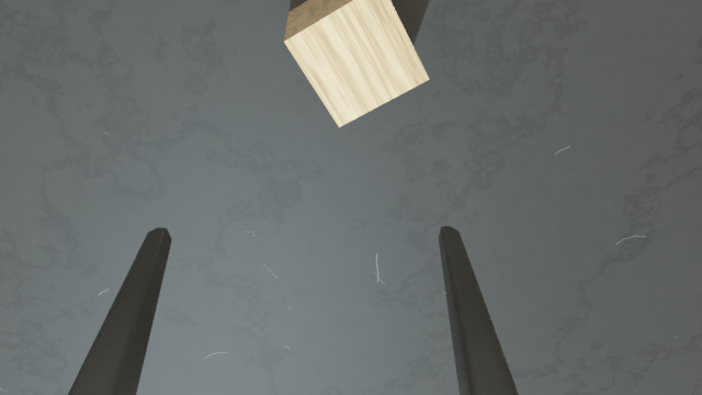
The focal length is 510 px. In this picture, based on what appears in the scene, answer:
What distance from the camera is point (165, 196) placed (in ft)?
0.767

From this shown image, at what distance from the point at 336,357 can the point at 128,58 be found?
0.655 ft

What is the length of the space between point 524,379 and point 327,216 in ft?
0.601

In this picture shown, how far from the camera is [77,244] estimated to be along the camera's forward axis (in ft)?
0.809

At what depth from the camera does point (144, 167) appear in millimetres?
225

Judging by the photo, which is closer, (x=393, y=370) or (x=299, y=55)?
(x=299, y=55)

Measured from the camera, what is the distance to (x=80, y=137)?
0.215 m

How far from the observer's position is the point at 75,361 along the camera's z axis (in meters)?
0.294

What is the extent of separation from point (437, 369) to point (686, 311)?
0.491ft

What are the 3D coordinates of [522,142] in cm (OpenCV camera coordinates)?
(7.7, -2.5, 22.8)

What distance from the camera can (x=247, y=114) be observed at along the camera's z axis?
0.213m

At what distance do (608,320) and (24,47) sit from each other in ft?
1.058

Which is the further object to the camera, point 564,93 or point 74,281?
point 74,281

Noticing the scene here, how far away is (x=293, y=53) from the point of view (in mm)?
164

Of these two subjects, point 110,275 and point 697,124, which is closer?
point 697,124

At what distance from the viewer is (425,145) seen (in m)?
0.226

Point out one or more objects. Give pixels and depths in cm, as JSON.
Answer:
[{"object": "cube", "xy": [353, 54], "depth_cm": 16.5}]

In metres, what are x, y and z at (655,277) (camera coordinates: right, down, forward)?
(0.168, 0.044, 0.281)
